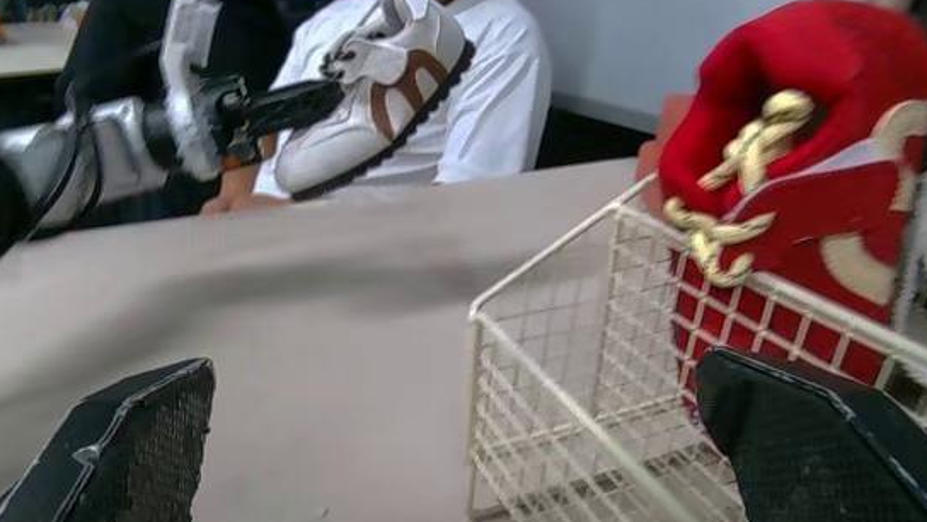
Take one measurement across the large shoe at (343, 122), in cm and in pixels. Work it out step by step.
Actual size ≈ 15.7 cm
Edges: (285, 188), (444, 10)
Apparent size = √((444 - 285)² + (188 - 10)²) = 239 px
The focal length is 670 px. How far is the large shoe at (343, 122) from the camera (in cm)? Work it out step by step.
Distance from the camera = focal length · actual size / apparent size = 670 · 15.7 / 239 = 44.0 cm
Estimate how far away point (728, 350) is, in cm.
9.4
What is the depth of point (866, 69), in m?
0.18
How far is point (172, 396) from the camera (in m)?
0.09
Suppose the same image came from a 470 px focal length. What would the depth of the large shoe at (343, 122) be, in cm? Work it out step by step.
Distance from the camera = focal length · actual size / apparent size = 470 · 15.7 / 239 = 30.9 cm
